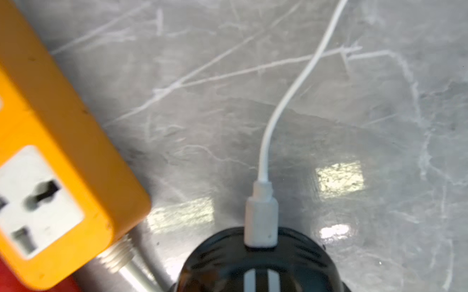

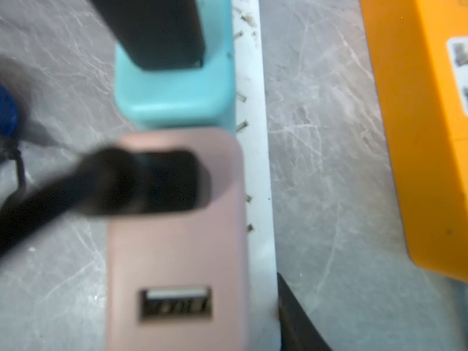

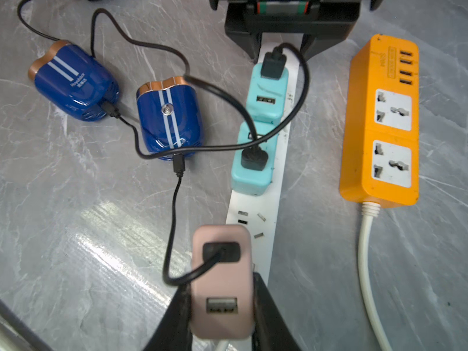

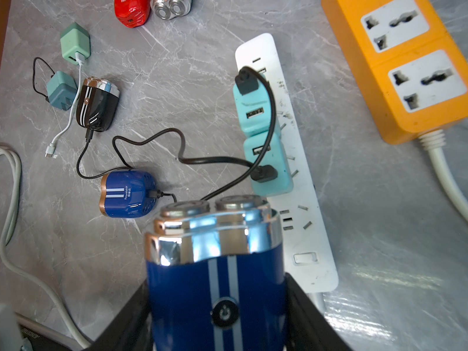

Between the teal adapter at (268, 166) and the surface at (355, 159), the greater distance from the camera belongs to the surface at (355, 159).
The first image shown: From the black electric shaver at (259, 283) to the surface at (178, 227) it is 7.7 cm.
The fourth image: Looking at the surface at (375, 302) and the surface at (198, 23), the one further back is the surface at (198, 23).
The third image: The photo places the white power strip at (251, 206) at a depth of 16.8 cm.
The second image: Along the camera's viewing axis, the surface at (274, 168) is 10.9 cm out.
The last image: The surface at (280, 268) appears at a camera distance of 7.7 cm.
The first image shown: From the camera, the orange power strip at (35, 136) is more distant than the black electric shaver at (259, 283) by 3.8 cm.
